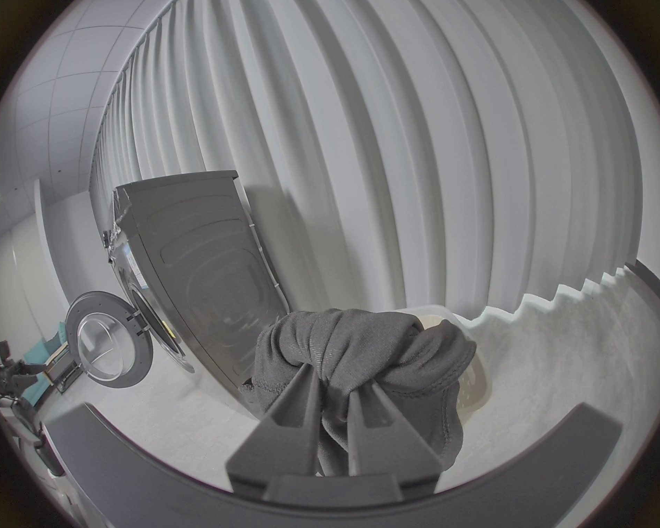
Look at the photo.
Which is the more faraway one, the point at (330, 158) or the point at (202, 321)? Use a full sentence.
Seen from the camera, of the point at (330, 158) and the point at (202, 321) the further one is the point at (330, 158).

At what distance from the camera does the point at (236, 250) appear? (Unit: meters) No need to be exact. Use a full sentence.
The distance between the lens and the point at (236, 250) is 0.54 m.

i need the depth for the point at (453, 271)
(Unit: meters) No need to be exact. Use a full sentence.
The camera is separated from the point at (453, 271) by 0.64 m.

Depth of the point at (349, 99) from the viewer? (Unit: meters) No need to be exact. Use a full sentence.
In this image, the depth of the point at (349, 99) is roughly 0.47 m.

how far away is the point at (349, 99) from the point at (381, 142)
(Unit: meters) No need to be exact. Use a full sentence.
Taking depth into account, the point at (381, 142) and the point at (349, 99) are 0.18 m apart.

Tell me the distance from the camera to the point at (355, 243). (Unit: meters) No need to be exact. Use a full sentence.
In this image, the depth of the point at (355, 243) is roughly 0.74 m.

